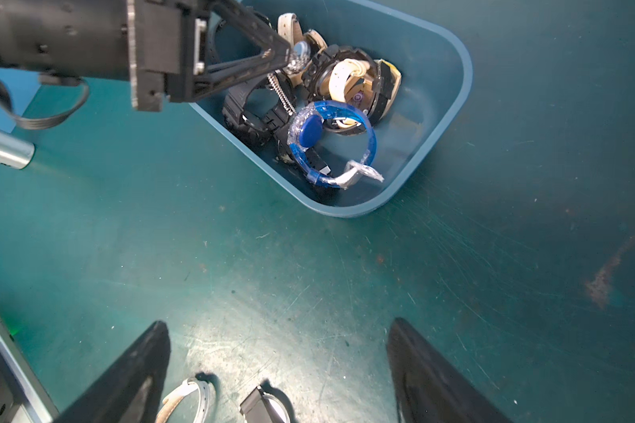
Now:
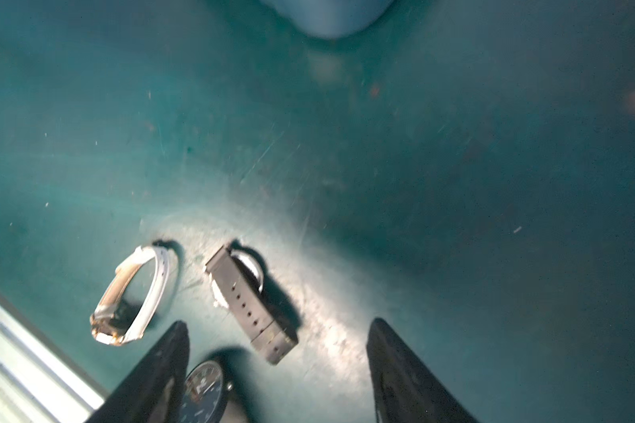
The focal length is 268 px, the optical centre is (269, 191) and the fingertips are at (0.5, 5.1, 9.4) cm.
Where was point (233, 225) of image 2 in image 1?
[266, 366]
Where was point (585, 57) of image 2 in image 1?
[545, 250]
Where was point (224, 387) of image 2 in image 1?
out of view
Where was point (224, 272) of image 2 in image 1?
[257, 416]
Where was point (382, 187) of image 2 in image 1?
[392, 344]
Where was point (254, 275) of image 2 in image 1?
[282, 422]
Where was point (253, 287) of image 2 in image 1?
out of view
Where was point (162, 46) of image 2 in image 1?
[217, 206]
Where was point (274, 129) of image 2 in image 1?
[301, 282]
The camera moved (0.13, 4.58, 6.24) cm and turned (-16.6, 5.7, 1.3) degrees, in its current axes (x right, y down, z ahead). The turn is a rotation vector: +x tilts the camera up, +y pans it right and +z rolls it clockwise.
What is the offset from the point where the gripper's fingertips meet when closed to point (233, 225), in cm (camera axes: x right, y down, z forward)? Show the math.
Match in image 1: (266, 366)
Lens distortion: small, but non-square pixels can throw off triangulation
Depth ≈ 19.9 cm
Right of the camera ≈ -2.7 cm
Down from the camera ≈ 2.3 cm
From the fingertips = (right, down, depth) − fingertips = (-2.7, 2.3, 19.9) − (0.5, 5.1, 9.4) = (-3.2, -2.8, 10.5) cm
Between the fingers? no
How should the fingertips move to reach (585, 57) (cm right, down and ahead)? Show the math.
Match in image 1: (545, 250)
Lens distortion: small, but non-square pixels can throw off triangulation
Depth ≈ 15.0 cm
Right of the camera ≈ 17.8 cm
Down from the camera ≈ -7.0 cm
From the fingertips = (right, down, depth) − fingertips = (17.8, -7.0, 15.0) − (0.5, 5.1, 9.4) = (17.3, -12.1, 5.6) cm
Between the fingers? no
